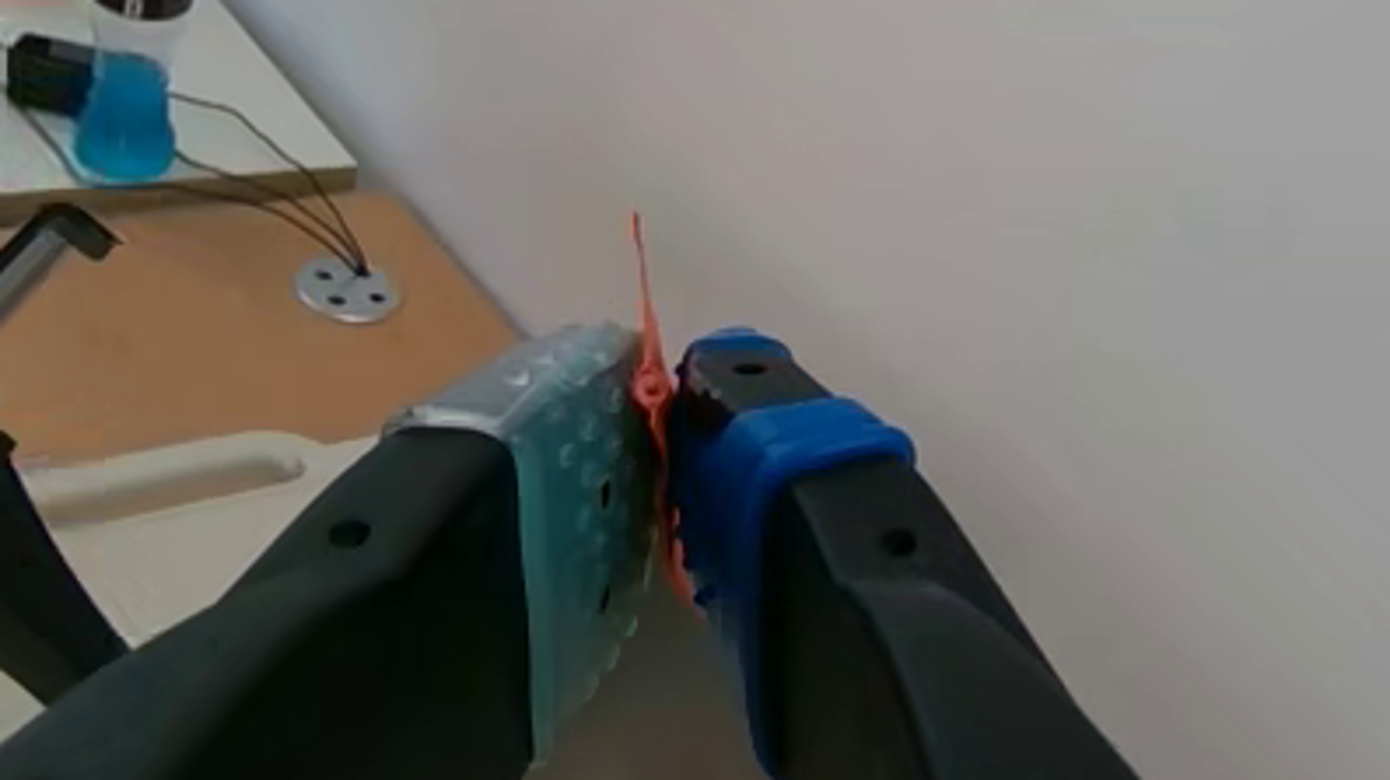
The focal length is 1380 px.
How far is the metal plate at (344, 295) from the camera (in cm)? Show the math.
Real size ≈ 7.5 cm
Opposite edges: (295, 278), (396, 306)
Size in pixels = sqrt((396 - 295)^2 + (306 - 278)^2) = 105 px
Depth = focal length * real size / size in pixels = 1380 * 7.5 / 105 = 98.6 cm
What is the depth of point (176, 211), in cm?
101.8
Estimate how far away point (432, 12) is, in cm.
105.7
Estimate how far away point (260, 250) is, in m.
1.02
